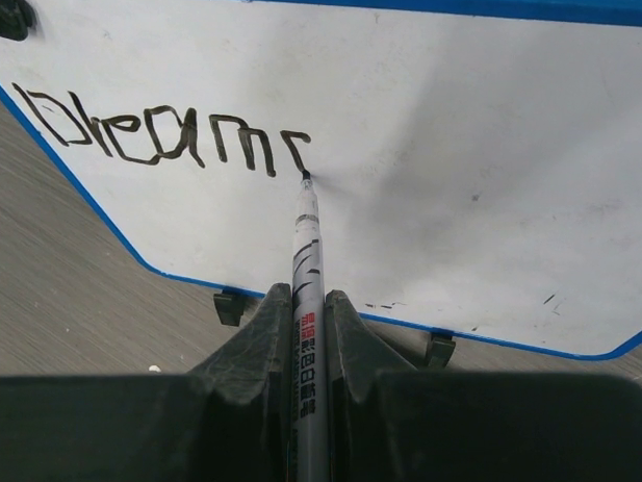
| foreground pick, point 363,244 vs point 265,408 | Point 265,408 |
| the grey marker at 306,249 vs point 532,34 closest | Point 532,34 |
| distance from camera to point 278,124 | 0.157 m |
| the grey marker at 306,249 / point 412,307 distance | 0.129 m |
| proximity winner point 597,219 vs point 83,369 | Point 597,219 |
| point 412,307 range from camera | 0.258 m |
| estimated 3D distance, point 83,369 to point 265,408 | 0.363 m |
